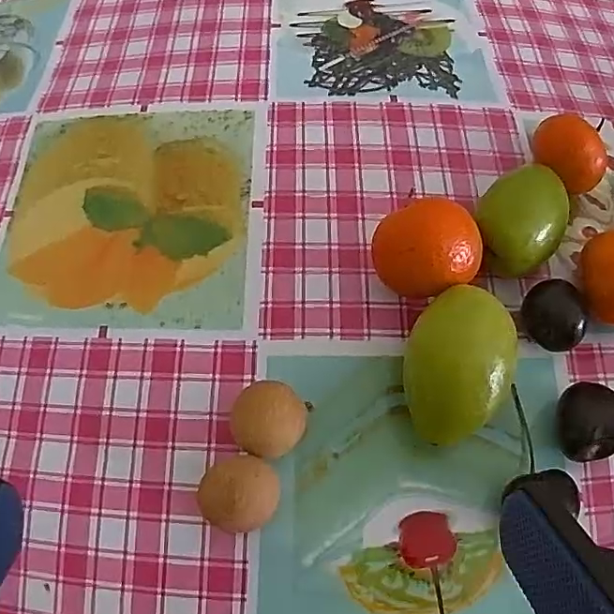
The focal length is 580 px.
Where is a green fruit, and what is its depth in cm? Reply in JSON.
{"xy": [462, 345], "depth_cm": 17.4}
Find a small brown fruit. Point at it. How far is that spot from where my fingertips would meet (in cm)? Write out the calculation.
Where the fingertips would meet: pixel (255, 463), depth ≈ 13.1 cm
Small brown fruit: pixel (238, 488), depth ≈ 17.2 cm
Forward = object depth - fingertip depth = 17.2 - 13.1 = 4.1 cm
Right of the fingertips ≈ -0.5 cm
Down from the fingertips ≈ 1.9 cm
Straight-line distance = sqrt(forward^2 + right^2 + down^2) = sqrt(4.1^2 + (-0.5)^2 + 1.9^2) = 4.5 cm
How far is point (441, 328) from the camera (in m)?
0.178
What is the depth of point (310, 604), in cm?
17.3
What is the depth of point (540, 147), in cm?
21.9
